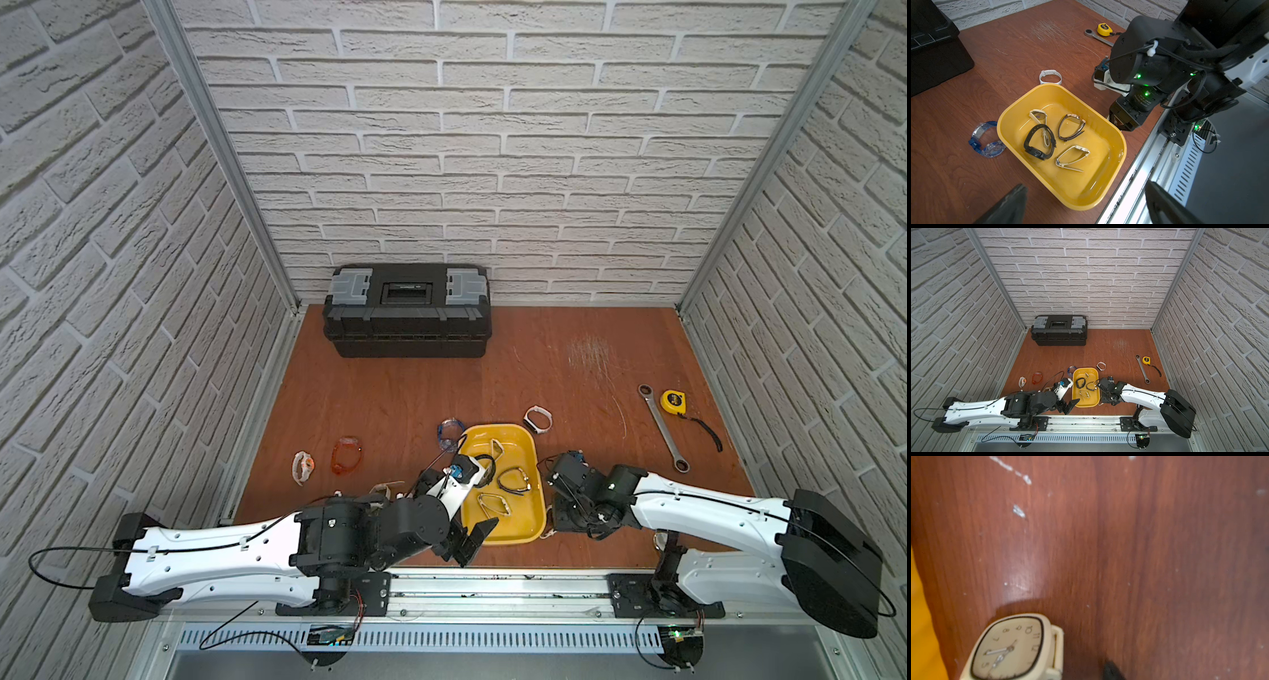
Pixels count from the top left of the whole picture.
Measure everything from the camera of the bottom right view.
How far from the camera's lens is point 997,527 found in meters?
0.075

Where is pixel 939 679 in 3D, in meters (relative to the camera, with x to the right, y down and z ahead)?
(-0.074, 0.051, 0.085)

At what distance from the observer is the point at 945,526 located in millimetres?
74

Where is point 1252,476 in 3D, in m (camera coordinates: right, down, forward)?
(0.054, -0.029, 0.077)

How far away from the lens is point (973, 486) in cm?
7.0

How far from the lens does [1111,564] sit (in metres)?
0.083

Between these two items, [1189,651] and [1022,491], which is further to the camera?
[1189,651]

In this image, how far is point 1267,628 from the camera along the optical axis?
9.4 centimetres

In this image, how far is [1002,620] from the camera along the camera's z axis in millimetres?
85

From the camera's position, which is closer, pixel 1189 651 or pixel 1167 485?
pixel 1167 485

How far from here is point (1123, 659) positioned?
3.81 inches

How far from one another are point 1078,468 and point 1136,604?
0.187 feet

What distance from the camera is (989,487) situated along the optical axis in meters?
0.071

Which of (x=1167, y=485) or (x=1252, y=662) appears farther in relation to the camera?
(x=1252, y=662)

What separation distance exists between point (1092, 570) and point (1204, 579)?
45mm

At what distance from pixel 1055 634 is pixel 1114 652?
3.0 centimetres

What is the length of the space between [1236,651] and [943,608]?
0.135m
